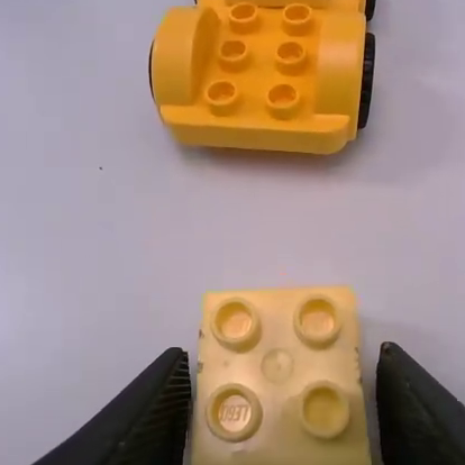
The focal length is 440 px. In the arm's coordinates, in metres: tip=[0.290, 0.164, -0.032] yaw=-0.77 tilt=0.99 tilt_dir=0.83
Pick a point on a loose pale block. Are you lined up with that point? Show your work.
Loose pale block: at (277, 377)
Spot straight below the gripper: (281, 370)
Offset right in the picture ≈ -0.001 m
Offset up in the picture ≈ -0.004 m
Picture right, in the arm's axes = (cos(yaw), sin(yaw)) = (cos(-0.77), sin(-0.77)) = (0.718, -0.696)
Picture up, in the arm's axes = (-sin(yaw), cos(yaw)) = (0.696, 0.718)
Move = offset right × picture right + offset up × picture up = -0.001 × (0.718, -0.696) + (-0.004) × (0.696, 0.718) = (-0.004, -0.002) m
New position = tip + move = (0.290, 0.164) + (-0.004, -0.002) = (0.286, 0.162) m
Length of the move = √((-0.004)² + (-0.002)²) = 0.004 m
Lined up (within 0.02 m)? 0.004 < 0.02, so yes
